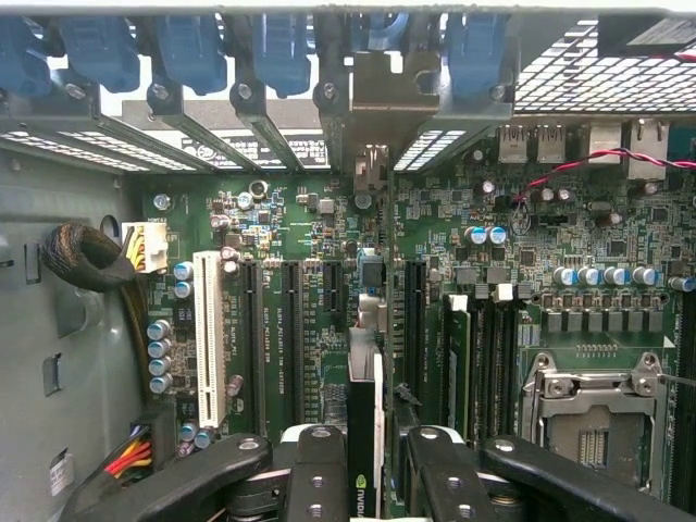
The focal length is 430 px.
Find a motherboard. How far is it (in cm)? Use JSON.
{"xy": [520, 309], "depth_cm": 21.0}
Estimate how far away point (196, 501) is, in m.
0.082
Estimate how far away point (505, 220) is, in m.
0.214
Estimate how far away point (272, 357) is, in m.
0.219
